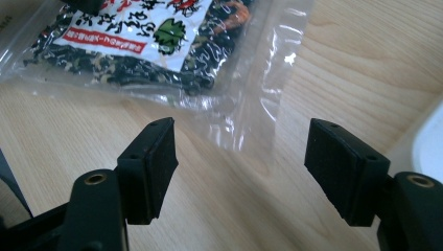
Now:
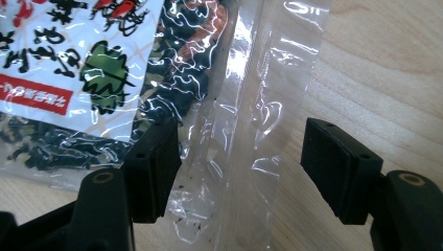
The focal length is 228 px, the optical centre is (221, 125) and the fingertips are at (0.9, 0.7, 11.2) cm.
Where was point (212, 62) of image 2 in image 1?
[238, 34]
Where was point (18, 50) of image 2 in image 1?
[117, 22]
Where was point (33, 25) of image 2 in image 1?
[130, 10]
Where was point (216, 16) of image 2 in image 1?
[242, 11]
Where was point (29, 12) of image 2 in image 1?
[128, 4]
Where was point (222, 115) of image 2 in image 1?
[242, 64]
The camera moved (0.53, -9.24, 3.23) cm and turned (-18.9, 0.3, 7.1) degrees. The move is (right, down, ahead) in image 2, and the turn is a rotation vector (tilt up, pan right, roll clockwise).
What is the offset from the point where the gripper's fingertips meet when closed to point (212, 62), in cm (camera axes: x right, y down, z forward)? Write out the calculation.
Same point in image 1: (238, 34)
Lens distortion: small
Corrected for the turn = (238, 34) rotated by (18.9, -0.3, -7.1) degrees = (221, -72)
Shift in y = -72 - 62 = -134 px
Pixels from centre = -72 - 125 = -197 px
Depth = (focal length · move down - pixels from centre · move ahead) / shift = (228 · (-9.24) - (-197) · 3.23) / (-134) = (-2106.72 - (-636.31)) / (-134) = -1470.41 / (-134) = 11.0 cm
Right of the camera = (x - centre x) · depth / focal length = (212 - 221) · 11.0 / 228 = -0.4 cm
Down from the camera = (y - centre y) · depth / focal length = (62 - 125) · 11.0 / 228 = -3.0 cm
Offset = (right, down, depth) - fingertips = (-0.4, -3.0, 11.0) - (0.9, 0.7, 11.2) = (-1.3, -3.7, -0.2) cm
Would closing now pinch that exact spot? no
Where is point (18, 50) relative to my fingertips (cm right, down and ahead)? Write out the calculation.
Same point in image 1: (117, 22)
Lens distortion: small
Corrected for the turn = (117, 22) rotated by (18.9, -0.3, -7.1) degrees = (71, -70)
Shift in y = -70 - 50 = -120 px
Pixels from centre = -70 - 125 = -195 px
Depth = (focal length · move down - pixels from centre · move ahead) / shift = (228 · (-9.24) - (-195) · 3.23) / (-120) = (-2106.72 - (-629.85)) / (-120) = -1476.87 / (-120) = 12.3 cm
Right of the camera ≈ -11.1 cm
Down from the camera ≈ -4.1 cm
Offset = (right, down, depth) - fingertips = (-11.1, -4.1, 12.3) - (0.9, 0.7, 11.2) = (-12.0, -4.8, 1.1) cm
Would closing now pinch that exact spot? no
